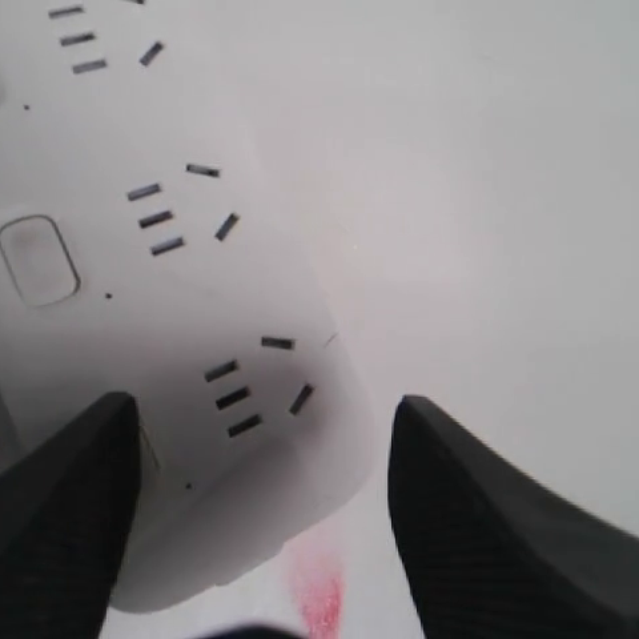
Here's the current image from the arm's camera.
Prompt: If the photo were rotated 180 degrees, which side of the switches would the power strip be on, right or left?
Response: Left.

Prompt: Could the gripper sweep through the whole left half of the photo and hit the switches?
Response: Yes.

